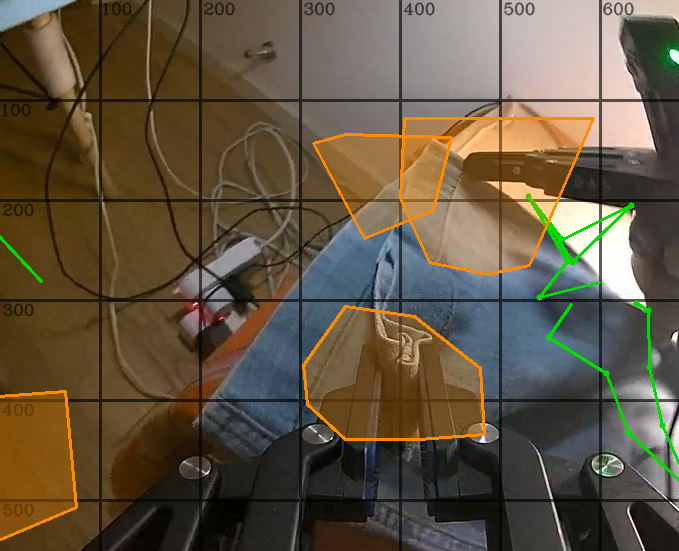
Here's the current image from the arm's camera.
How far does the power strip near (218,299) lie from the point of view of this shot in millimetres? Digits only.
489
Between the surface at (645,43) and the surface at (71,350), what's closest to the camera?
surface at (645,43)
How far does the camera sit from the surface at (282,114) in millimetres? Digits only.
843
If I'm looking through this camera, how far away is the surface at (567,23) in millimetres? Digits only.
457
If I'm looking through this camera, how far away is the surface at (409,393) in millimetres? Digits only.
112
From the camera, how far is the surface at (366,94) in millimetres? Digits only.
721
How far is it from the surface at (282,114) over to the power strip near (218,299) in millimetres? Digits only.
524
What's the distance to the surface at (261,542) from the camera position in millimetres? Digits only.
52
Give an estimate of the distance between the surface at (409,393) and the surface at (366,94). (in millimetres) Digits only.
720
